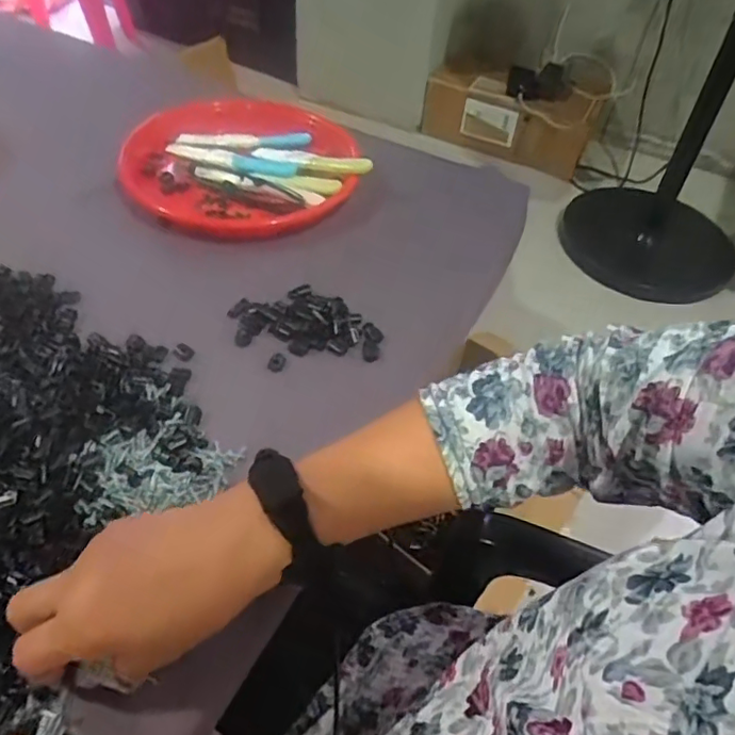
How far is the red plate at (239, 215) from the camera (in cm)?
69.5
